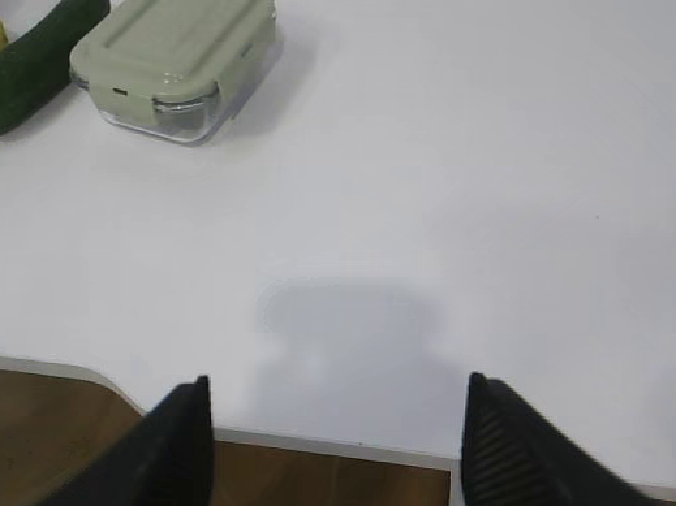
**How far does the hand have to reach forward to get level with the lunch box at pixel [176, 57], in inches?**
Roughly 12.9 in ahead of the tips.

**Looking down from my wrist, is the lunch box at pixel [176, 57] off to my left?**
yep

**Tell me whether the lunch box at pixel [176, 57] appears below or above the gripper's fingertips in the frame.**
The lunch box at pixel [176, 57] appears above the gripper's fingertips in the frame.

